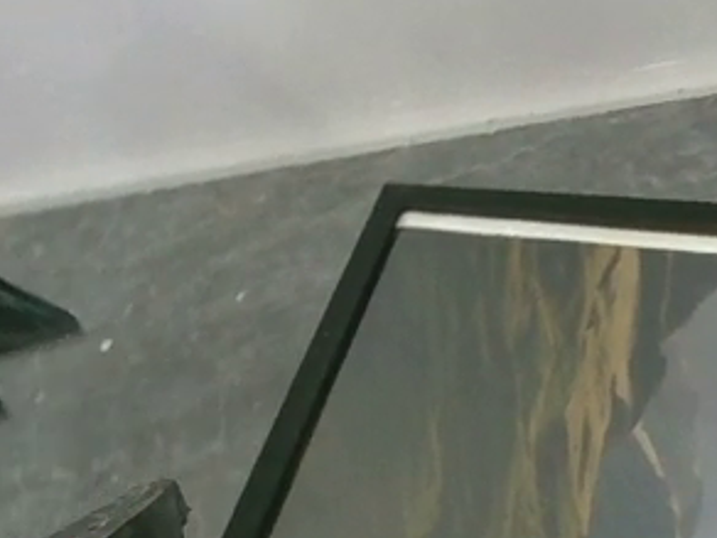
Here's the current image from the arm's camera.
- point (310, 160) depth value: 0.814 metres
- point (570, 239) or point (315, 163) farther away: Point (315, 163)
- 3D dist point (570, 239) to point (315, 163): 0.218 metres
- camera-to-point (556, 124) distance: 0.762 metres
- camera depth of point (610, 23): 0.737 metres
